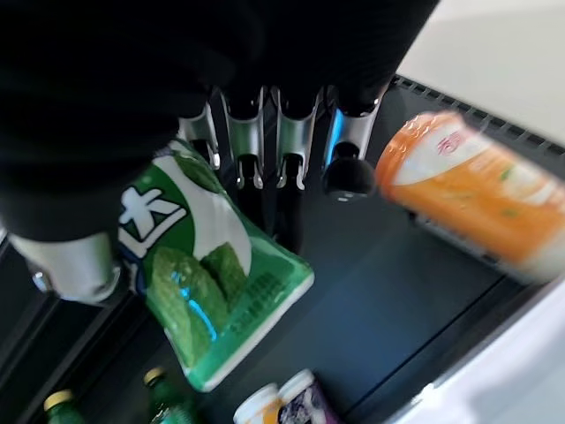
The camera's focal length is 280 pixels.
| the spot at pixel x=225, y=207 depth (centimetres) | 8.9 |
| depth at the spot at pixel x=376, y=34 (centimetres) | 5.7 |
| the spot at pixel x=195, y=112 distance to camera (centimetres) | 5.9 |
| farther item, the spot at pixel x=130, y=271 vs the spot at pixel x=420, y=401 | spot at pixel x=420, y=401 |
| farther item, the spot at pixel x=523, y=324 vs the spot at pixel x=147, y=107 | spot at pixel x=523, y=324 |
